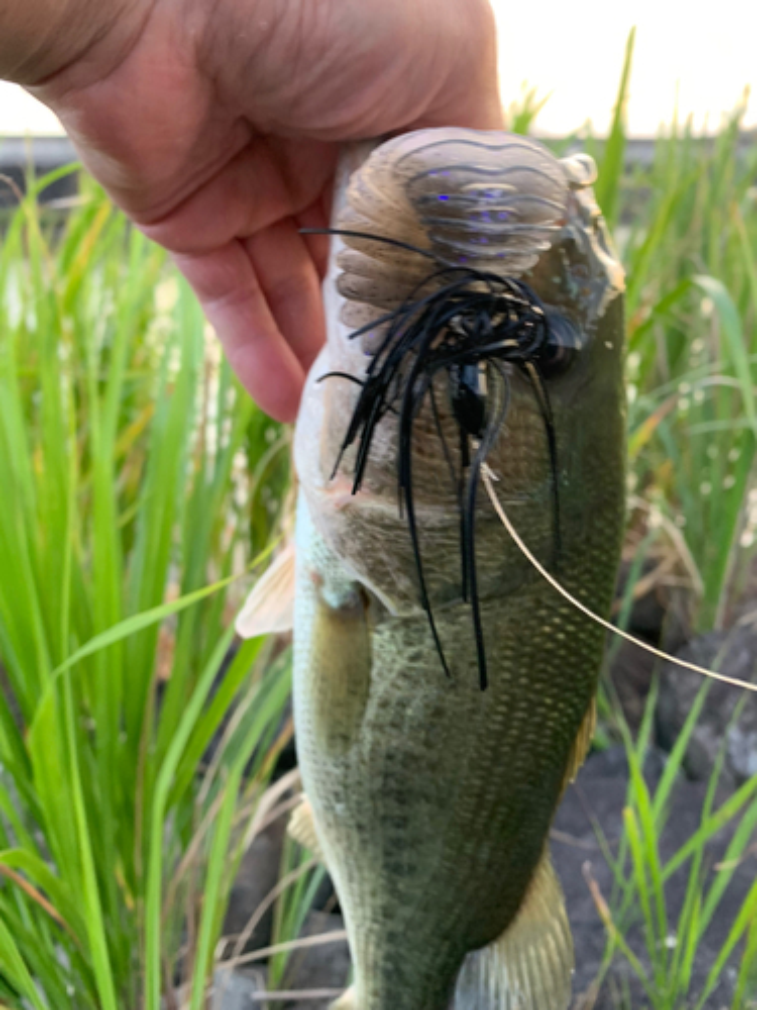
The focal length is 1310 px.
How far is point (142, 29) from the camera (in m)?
0.355
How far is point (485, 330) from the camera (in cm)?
29.9
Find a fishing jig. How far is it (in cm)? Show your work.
Pixel: (477, 390)
Edge pixels: (449, 673), (457, 265)
Size in pixels = sqrt((457 - 449)^2 + (673 - 265)^2) = 408 px
Physical size: about 9.5 cm
Depth = focal length * physical size / size in pixels = 1310 * 9.5 / 408 = 30.5 cm
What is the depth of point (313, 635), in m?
0.361
